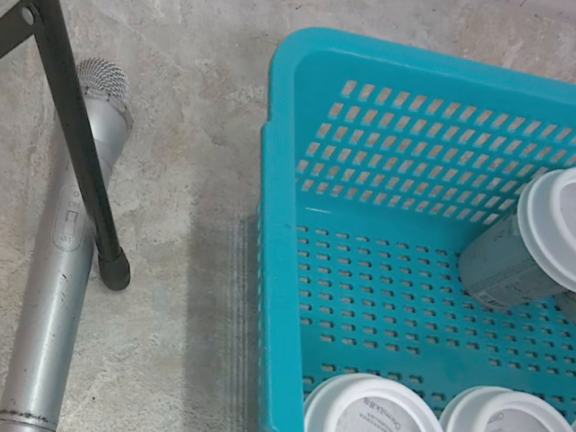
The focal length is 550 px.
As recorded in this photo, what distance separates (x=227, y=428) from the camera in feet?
1.006

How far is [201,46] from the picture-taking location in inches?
16.72

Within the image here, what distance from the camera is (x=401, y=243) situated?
1.377ft

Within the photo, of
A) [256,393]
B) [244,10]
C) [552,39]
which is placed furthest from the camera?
[552,39]

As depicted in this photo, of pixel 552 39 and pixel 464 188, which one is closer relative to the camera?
pixel 464 188

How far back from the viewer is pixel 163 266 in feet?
1.095

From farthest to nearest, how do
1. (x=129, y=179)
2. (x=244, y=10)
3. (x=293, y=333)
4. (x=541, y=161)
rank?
(x=244, y=10), (x=541, y=161), (x=129, y=179), (x=293, y=333)

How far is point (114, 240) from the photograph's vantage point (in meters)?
0.286

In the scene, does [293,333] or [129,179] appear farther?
[129,179]

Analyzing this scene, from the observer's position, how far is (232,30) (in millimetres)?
445

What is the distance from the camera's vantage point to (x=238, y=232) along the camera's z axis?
36.9cm

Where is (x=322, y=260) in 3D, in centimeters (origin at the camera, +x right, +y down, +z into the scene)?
(1.9, 3.0, 38.5)

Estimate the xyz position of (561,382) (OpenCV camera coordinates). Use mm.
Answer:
(176, 110, 423)

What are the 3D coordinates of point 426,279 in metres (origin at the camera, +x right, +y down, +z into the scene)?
(0.088, 0.044, 0.414)

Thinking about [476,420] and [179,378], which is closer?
[476,420]

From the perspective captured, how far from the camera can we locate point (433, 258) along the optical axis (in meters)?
0.425

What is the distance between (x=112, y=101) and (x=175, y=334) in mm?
134

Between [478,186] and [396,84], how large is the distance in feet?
0.343

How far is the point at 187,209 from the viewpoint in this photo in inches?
14.17

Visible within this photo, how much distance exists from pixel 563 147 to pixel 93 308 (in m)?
0.293

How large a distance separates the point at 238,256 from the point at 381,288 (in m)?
0.100

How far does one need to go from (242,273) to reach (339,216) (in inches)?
3.28

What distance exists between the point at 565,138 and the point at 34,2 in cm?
31.3
